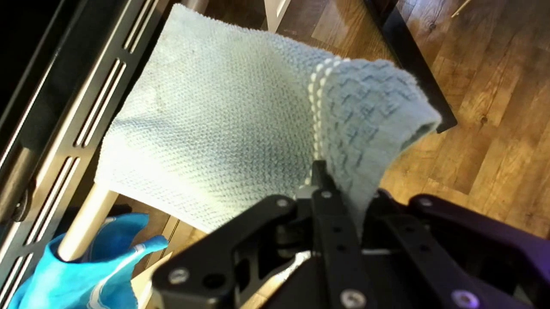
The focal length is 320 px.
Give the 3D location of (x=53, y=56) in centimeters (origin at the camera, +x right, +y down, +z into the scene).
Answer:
(-20.2, -8.9, 28.5)

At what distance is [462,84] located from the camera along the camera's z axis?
1256 mm

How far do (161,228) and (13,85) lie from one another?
530 mm

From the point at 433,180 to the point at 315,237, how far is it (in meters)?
1.29

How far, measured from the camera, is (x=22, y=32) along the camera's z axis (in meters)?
0.28

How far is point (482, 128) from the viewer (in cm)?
124.0

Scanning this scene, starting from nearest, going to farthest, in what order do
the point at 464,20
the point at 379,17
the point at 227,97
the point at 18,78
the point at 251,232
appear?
1. the point at 251,232
2. the point at 227,97
3. the point at 18,78
4. the point at 379,17
5. the point at 464,20

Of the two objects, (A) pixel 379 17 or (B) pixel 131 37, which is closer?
(B) pixel 131 37

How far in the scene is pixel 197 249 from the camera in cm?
9.7

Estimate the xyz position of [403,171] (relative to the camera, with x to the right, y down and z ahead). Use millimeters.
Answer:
(498, 62, 1243)

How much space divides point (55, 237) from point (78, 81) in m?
0.21

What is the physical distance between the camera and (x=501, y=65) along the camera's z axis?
1251mm

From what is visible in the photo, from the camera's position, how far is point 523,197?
1.21 m

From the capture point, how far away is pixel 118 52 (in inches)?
13.84

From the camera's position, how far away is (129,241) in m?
0.57

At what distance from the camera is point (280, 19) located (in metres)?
1.10

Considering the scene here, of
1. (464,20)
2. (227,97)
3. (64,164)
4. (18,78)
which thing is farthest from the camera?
(464,20)

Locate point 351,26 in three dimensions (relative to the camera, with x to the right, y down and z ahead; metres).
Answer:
(0.279, -0.483, 1.184)

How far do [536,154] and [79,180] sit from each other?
1502 millimetres

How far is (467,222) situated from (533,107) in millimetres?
1479

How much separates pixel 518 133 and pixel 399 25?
0.64 metres

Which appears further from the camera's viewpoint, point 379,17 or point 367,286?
point 379,17

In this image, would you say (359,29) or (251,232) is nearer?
(251,232)
